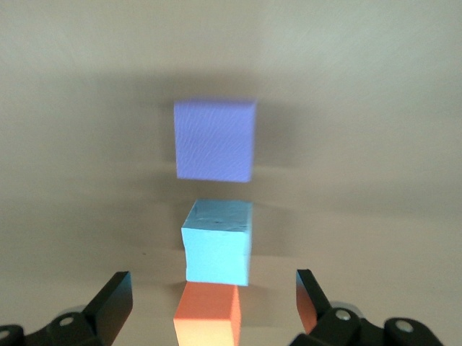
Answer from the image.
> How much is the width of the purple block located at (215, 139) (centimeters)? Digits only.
6.1
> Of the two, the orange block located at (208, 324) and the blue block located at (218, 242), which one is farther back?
orange block
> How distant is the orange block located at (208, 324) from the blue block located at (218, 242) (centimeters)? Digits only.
10.5
